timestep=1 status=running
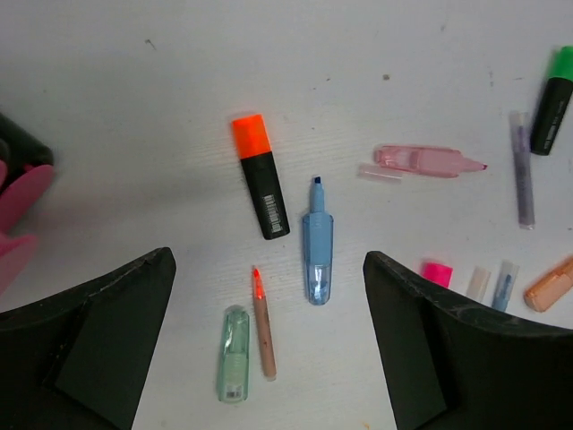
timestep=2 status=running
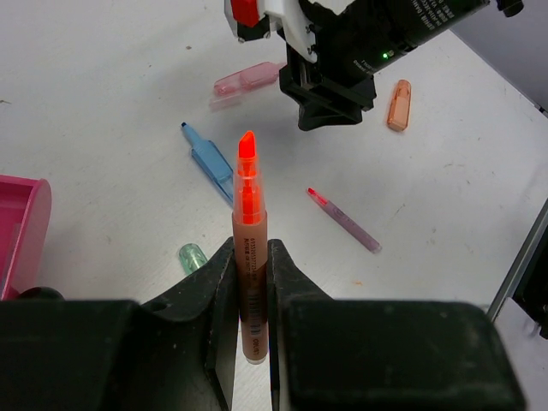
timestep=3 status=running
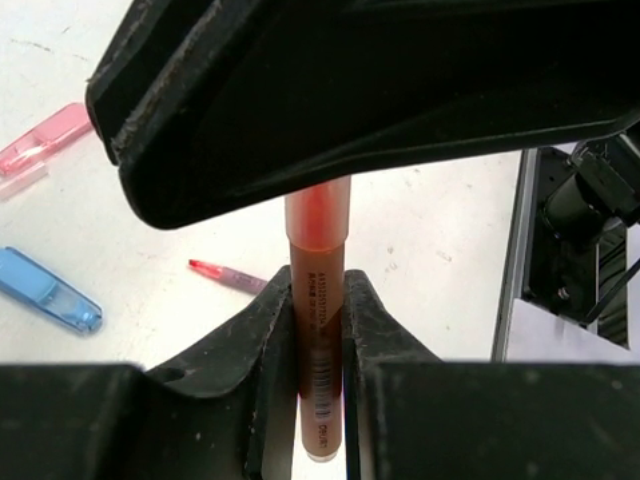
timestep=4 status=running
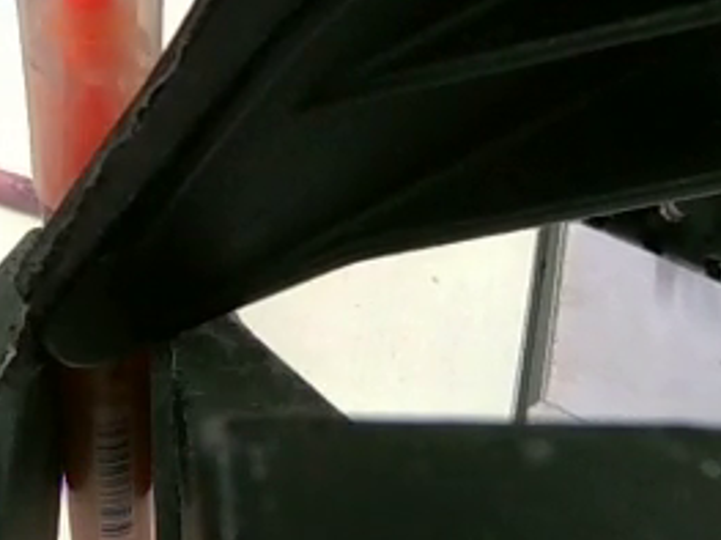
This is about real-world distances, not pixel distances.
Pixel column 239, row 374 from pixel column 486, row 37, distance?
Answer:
About 3.5 centimetres
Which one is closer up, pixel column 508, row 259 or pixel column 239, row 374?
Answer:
Pixel column 239, row 374
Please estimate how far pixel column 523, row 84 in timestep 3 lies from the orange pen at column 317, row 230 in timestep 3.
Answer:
About 4.4 centimetres
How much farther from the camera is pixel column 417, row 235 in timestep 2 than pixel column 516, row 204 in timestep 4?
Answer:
29.8 centimetres
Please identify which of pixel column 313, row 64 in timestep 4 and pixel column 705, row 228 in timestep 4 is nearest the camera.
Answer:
Pixel column 313, row 64 in timestep 4
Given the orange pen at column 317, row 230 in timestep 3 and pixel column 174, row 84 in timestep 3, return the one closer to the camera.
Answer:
Pixel column 174, row 84 in timestep 3
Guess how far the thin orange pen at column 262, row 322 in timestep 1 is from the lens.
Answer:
About 31.8 centimetres
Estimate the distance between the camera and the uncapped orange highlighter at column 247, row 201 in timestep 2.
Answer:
About 9.7 centimetres
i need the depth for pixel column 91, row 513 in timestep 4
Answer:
About 13.0 centimetres
